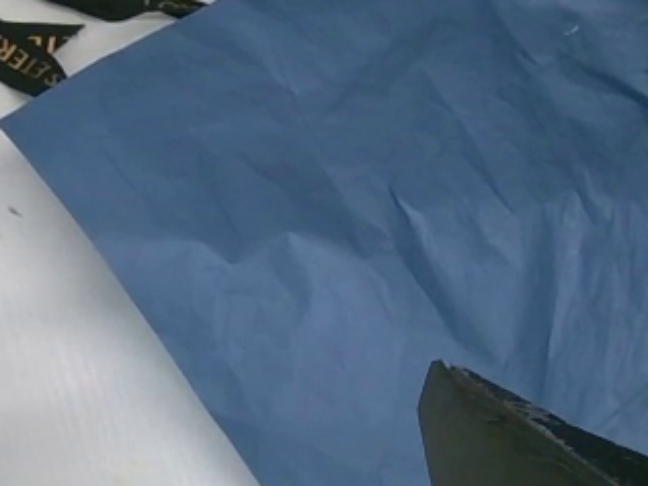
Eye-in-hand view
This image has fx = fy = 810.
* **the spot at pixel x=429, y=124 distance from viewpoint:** 39.0 centimeters
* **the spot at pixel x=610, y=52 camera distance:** 43.4 centimeters
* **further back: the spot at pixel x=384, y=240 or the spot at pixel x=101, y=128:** The spot at pixel x=384, y=240
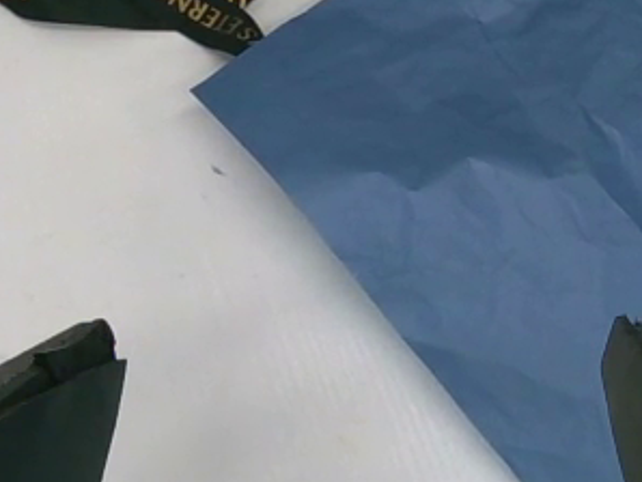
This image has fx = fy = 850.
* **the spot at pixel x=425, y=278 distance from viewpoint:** 35.4 centimeters
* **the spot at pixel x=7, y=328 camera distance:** 39.5 centimeters
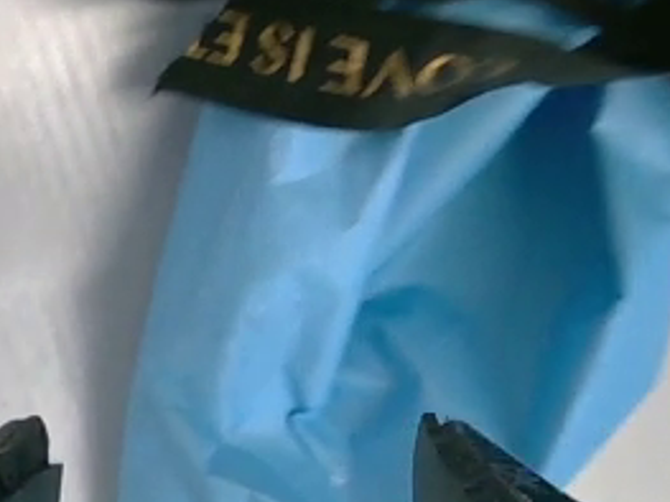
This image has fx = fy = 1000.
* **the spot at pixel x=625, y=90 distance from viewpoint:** 21.0 centimeters
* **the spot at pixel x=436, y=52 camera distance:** 17.9 centimeters
